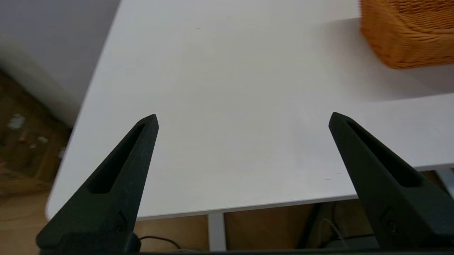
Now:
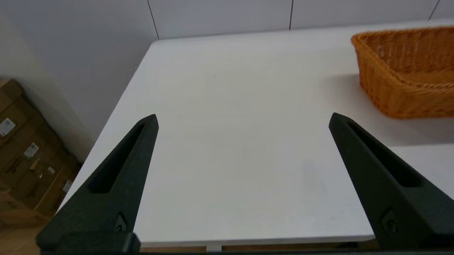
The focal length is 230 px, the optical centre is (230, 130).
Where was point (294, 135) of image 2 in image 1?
[290, 94]
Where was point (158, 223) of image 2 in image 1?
[157, 196]
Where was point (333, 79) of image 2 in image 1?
[331, 25]
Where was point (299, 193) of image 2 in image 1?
[297, 155]
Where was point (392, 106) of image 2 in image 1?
[395, 55]
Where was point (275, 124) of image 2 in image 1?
[269, 82]
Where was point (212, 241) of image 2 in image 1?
[213, 209]
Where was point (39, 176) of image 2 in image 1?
[32, 146]
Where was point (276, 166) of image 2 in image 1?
[272, 128]
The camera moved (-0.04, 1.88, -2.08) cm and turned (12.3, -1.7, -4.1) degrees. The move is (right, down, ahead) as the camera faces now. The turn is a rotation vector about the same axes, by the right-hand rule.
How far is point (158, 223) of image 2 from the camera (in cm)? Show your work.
Same point in image 1: (157, 196)
Lens distortion: small
Without the rotation = (157, 196) rotated by (-12.3, 1.7, 4.1) degrees = (152, 247)
Shift in y = 247 - 223 = 24 px
Pixels from centre = 247 - 130 = 117 px
Depth = (focal length × move down - pixels from centre × move ahead) / shift = (230 × 1.88 - 117 × (-2.08)) / 24 = (432.4 - (-243.36)) / 24 = 675.76 / 24 = 28.2 cm
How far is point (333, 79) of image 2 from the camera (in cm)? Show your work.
Same point in image 1: (331, 25)
Lens distortion: small
Without the rotation = (331, 25) rotated by (-12.3, 1.7, 4.1) degrees = (337, 86)
Shift in y = 86 - 79 = 7 px, too small to triangulate
Estimated depth ≈ 48.9 cm
